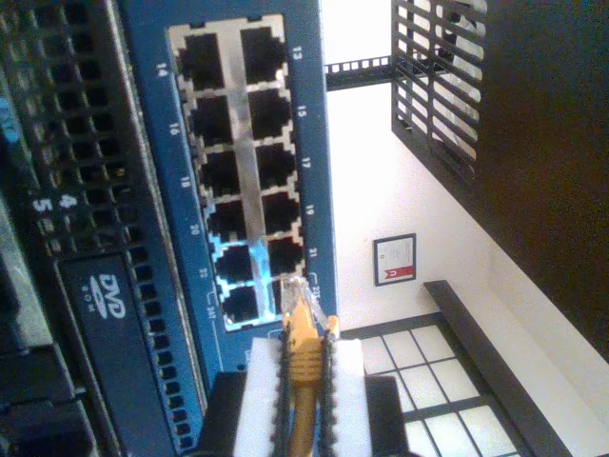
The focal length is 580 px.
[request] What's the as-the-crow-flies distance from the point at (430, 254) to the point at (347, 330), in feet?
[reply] Roughly 3.0 feet.
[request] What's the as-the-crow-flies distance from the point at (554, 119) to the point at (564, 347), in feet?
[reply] Roughly 12.4 feet.
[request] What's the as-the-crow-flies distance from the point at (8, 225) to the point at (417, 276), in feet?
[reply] Roughly 14.6 feet.
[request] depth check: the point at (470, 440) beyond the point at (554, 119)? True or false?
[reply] True
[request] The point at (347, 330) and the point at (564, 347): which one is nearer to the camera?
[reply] Closer: the point at (564, 347)
